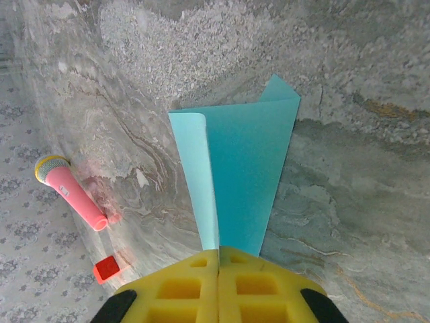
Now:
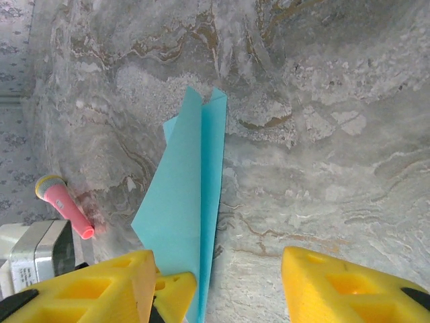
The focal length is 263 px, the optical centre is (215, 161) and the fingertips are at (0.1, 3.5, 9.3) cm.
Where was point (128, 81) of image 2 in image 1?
[117, 27]
